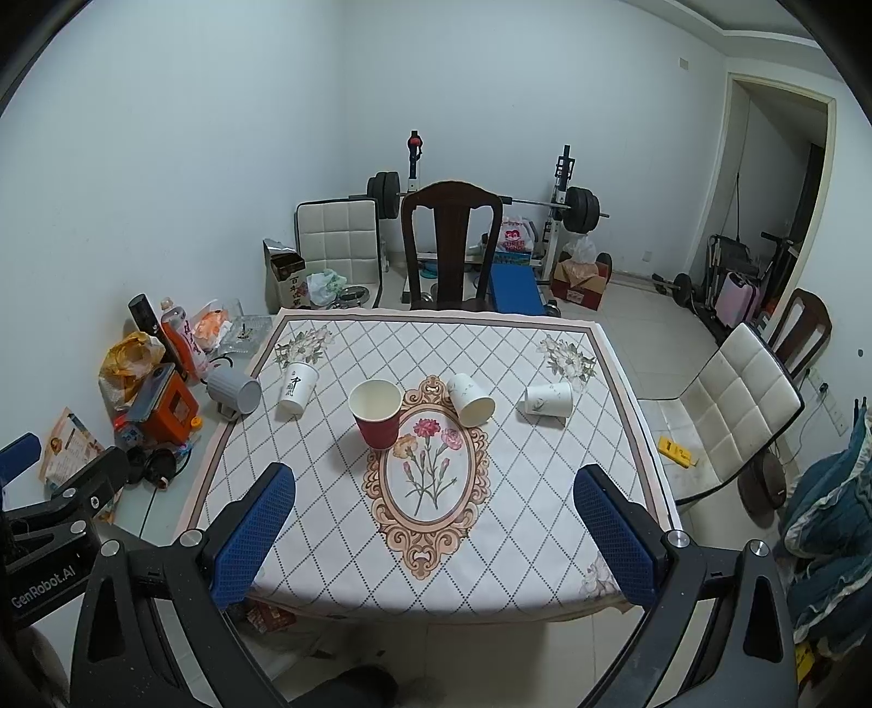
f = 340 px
Which way, left or right in the camera's view, would the white padded seat at pixel (713, 414) move if kicked on the side turned toward the red cup at pixel (374, 402)?
(a) left
(b) right

b

Splitting the picture with one vertical line so the white padded seat at pixel (713, 414) and the red cup at pixel (374, 402) land on different sides, which side gets the white padded seat at pixel (713, 414): right or left?
(a) right
(b) left

a

Considering only the white padded seat at pixel (713, 414) and the white cup at pixel (473, 407), is the white padded seat at pixel (713, 414) in the foreground or the background?
(a) the foreground
(b) the background

b

